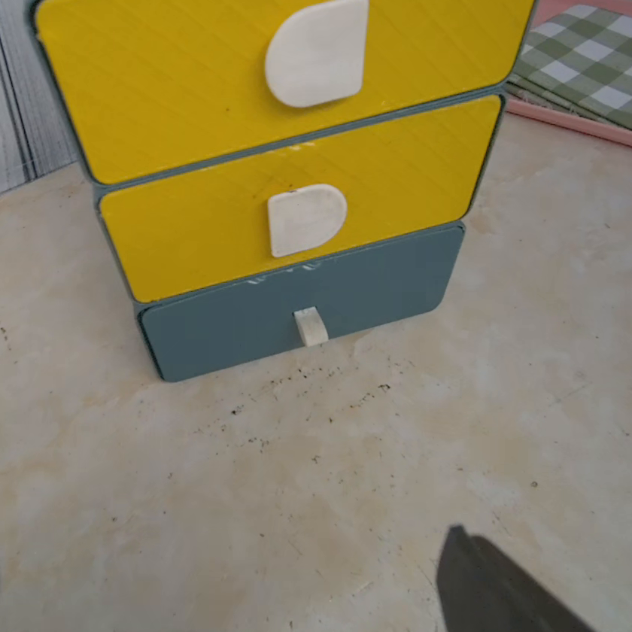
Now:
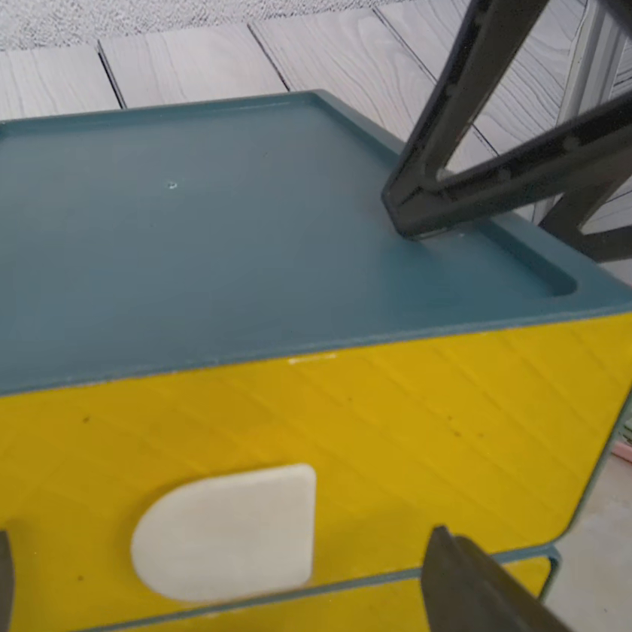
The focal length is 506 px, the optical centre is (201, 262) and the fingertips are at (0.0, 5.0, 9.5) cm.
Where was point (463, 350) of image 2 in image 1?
out of view
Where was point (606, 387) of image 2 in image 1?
out of view
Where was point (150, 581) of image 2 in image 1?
[273, 90]
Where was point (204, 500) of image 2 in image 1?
[306, 21]
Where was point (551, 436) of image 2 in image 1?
out of view
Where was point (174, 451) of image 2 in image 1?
[286, 3]
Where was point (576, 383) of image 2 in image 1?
out of view
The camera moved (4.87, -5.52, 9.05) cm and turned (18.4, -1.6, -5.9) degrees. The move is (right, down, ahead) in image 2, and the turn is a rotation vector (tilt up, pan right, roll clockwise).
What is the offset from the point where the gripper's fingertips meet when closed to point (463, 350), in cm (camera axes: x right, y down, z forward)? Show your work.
Match in image 1: out of view, so can't triangulate
Estimated depth ≈ 10.0 cm
Right of the camera = (x - centre x) * depth / focal length = (463 - 201) * 10.0 / 506 = 5.2 cm
Down from the camera = (y - centre y) * depth / focal length = (350 - 262) * 10.0 / 506 = 1.7 cm
From the fingertips = (right, down, depth) - fingertips = (5.2, 1.7, 10.0) - (0.0, 5.0, 9.5) = (5.2, -3.3, 0.5) cm
Between the fingers? no
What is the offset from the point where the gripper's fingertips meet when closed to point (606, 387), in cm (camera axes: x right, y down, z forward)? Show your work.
Match in image 1: out of view, so can't triangulate
Estimated depth ≈ 11.0 cm
Right of the camera ≈ 8.8 cm
Down from the camera ≈ 2.5 cm
From the fingertips = (right, down, depth) - fingertips = (8.8, 2.5, 11.0) - (0.0, 5.0, 9.5) = (8.8, -2.5, 1.5) cm
Between the fingers? no
